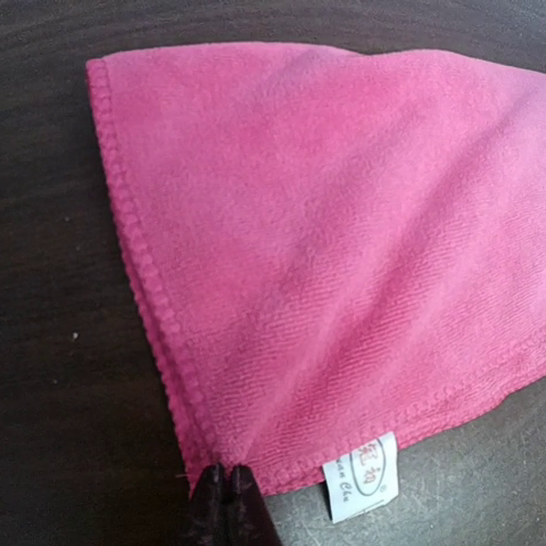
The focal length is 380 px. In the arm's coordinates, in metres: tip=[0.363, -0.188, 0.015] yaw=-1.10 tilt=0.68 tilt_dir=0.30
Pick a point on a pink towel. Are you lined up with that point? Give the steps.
Pink towel: at (347, 224)
Going straight down, the gripper lands at: (224, 479)
Error right in the image ≈ 0.035 m
Error up in the image ≈ 0.074 m
Image right, in the arm's axes = (cos(yaw), sin(yaw)) = (cos(-1.10), sin(-1.10)) = (0.454, -0.891)
Image up, in the arm's axes = (-sin(yaw), cos(yaw)) = (0.891, 0.454)
Move = error right × image right + error up × image up = 0.035 × (0.454, -0.891) + 0.074 × (0.891, 0.454) = (0.082, 0.002) m
Target = tip + move = (0.363, -0.188) + (0.082, 0.002) = (0.445, -0.186) m
Length of the move = √(0.082² + 0.002²) = 0.082 m
Lined up (within 0.02 m)? 0.082 ≥ 0.02, so no
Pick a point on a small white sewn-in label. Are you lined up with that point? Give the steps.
Small white sewn-in label: at (361, 478)
Going straight down, the gripper lands at: (224, 479)
Error right in the image ≈ 0.042 m
Error up in the image ≈ -0.003 m
Image right, in the arm's axes = (cos(yaw), sin(yaw)) = (cos(-1.10), sin(-1.10)) = (0.454, -0.891)
Image up, in the arm's axes = (-sin(yaw), cos(yaw)) = (0.891, 0.454)
Move = error right × image right + error up × image up = 0.042 × (0.454, -0.891) + (-0.003) × (0.891, 0.454) = (0.016, -0.039) m
Target = tip + move = (0.363, -0.188) + (0.016, -0.039) = (0.379, -0.227) m
Length of the move = √(0.016² + (-0.039)²) = 0.042 m
Lined up (within 0.02 m)? 0.042 ≥ 0.02, so no
